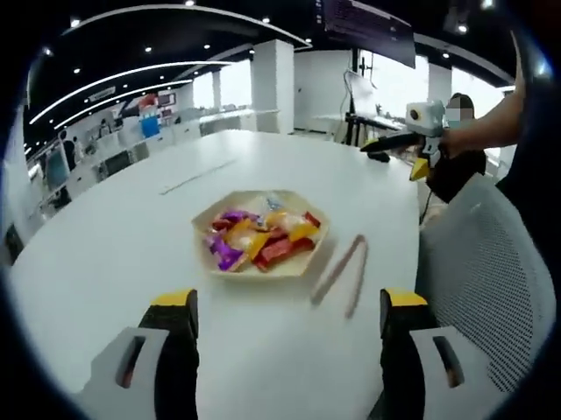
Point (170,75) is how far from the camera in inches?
159.5
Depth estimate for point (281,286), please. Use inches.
8.6
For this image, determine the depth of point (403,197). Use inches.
16.0
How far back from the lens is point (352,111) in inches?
33.0
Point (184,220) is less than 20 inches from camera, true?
yes
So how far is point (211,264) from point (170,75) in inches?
285.6
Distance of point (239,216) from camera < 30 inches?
yes
